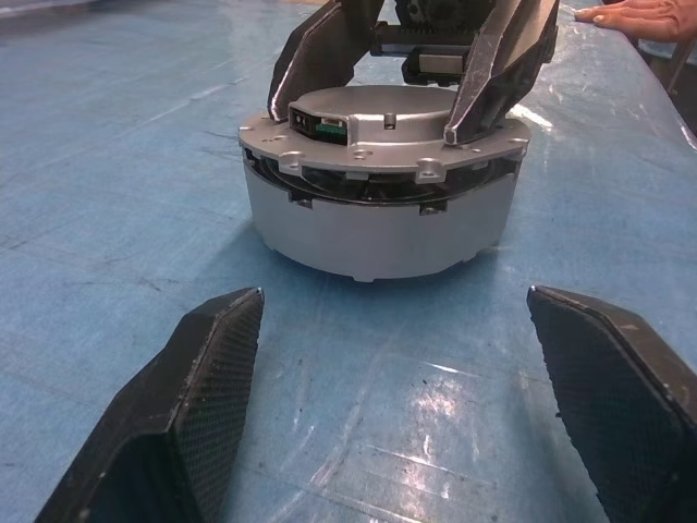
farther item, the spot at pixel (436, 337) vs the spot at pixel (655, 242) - the spot at pixel (655, 242)
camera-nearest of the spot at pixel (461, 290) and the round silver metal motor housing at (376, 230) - the round silver metal motor housing at (376, 230)
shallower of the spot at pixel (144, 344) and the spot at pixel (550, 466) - the spot at pixel (550, 466)
